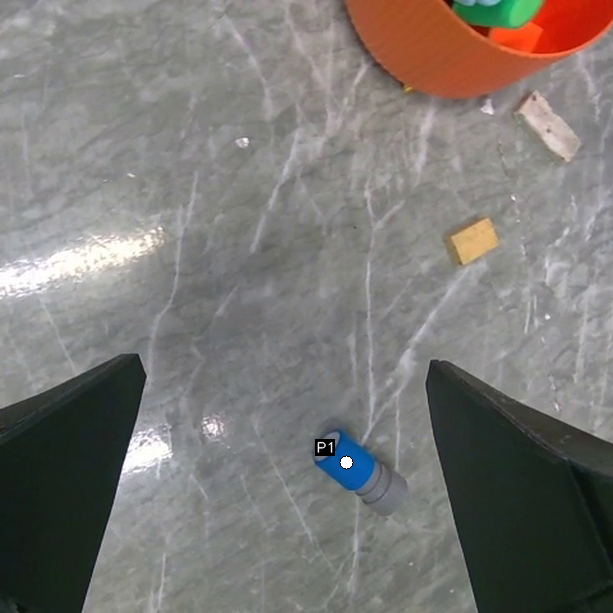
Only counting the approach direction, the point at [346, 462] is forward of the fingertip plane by 0.043m.
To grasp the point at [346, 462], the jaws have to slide right.
